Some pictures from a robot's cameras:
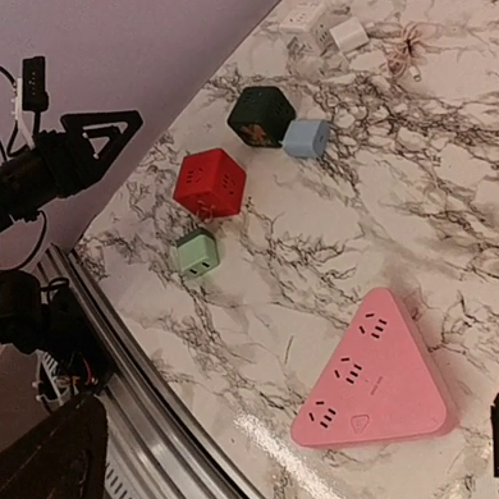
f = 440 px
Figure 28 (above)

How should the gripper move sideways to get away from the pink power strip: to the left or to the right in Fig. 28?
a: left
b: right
a

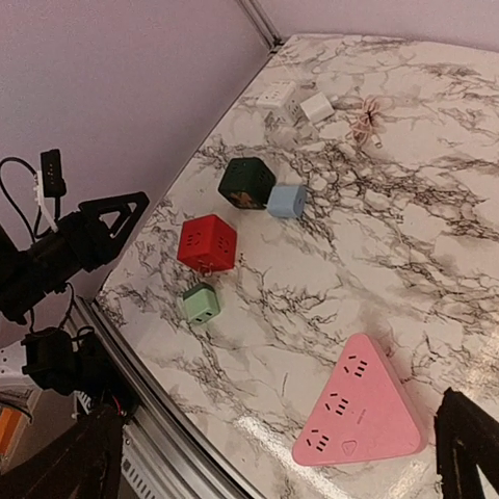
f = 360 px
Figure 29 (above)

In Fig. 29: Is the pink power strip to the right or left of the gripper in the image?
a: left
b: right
b

